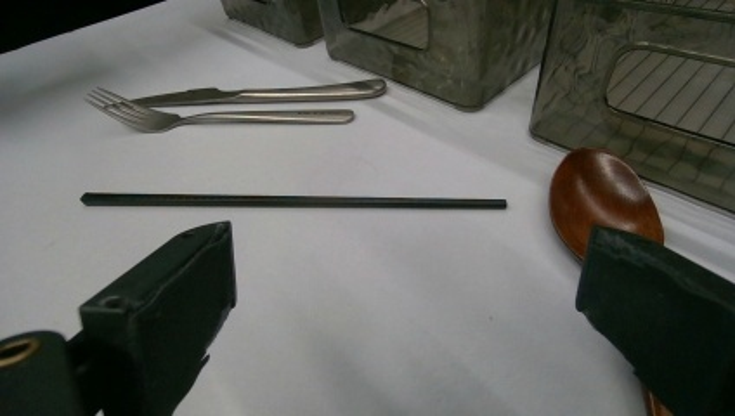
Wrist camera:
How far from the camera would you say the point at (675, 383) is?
~6.4 cm
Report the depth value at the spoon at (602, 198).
~15.7 cm
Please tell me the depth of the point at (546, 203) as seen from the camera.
~17.9 cm
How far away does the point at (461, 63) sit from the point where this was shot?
~21.8 cm
